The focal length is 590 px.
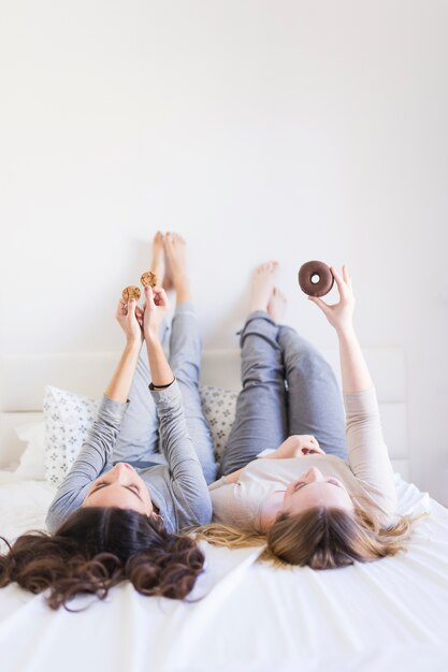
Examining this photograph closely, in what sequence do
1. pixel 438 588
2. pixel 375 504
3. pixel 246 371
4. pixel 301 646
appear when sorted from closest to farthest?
pixel 301 646
pixel 438 588
pixel 375 504
pixel 246 371

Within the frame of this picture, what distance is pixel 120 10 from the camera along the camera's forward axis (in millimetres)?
2369

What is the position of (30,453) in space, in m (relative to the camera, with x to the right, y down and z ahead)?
(-0.67, 0.40, 2.04)

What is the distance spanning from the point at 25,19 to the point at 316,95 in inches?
47.6

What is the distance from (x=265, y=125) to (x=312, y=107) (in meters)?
0.20

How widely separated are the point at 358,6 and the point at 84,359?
176cm

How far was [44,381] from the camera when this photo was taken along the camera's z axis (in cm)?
231

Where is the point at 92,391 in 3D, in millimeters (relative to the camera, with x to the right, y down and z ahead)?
(-500, 211, 2264)

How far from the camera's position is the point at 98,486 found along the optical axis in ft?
4.29

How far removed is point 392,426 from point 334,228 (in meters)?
0.81

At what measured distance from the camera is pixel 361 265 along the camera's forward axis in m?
2.38

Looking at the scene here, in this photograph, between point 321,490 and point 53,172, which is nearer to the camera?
point 321,490

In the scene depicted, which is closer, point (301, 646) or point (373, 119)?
point (301, 646)

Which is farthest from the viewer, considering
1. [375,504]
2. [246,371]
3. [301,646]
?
[246,371]

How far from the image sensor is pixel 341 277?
149 centimetres

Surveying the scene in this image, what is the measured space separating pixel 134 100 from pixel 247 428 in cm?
140

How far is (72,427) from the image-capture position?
1930mm

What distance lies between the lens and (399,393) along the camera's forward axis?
230cm

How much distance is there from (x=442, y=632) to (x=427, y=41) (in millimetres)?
2206

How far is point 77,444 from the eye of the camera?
1918mm

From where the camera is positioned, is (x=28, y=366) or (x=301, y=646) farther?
(x=28, y=366)

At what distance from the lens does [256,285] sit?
2357 mm

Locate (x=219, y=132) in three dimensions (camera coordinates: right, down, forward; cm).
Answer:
(-2, -82, 239)
